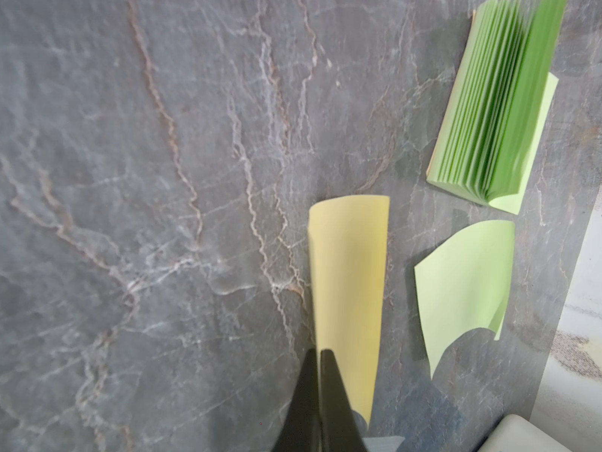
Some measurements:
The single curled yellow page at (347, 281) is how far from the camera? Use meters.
About 0.115 m.
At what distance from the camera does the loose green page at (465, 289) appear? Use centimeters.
About 16.7 cm.
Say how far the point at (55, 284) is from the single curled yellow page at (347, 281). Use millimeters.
About 97 mm.
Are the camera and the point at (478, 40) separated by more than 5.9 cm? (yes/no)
Yes.
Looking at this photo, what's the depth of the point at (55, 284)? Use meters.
About 0.073 m.
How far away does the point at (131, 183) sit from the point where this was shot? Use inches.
About 3.0 in.
